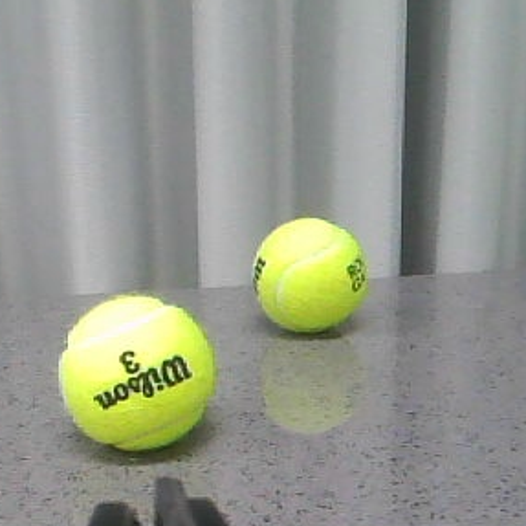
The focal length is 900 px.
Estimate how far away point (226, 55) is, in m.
0.613
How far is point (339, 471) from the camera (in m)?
0.365
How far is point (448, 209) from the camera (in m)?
0.656
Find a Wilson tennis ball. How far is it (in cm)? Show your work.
Location: (308, 263)
Endpoints: (310, 219), (310, 332)
Apparent span = 332 - 219 = 113 px
Physical span ≈ 6.6 cm
Depth = focal length × physical span / apparent span = 900 × 6.6 / 113 = 52.6 cm
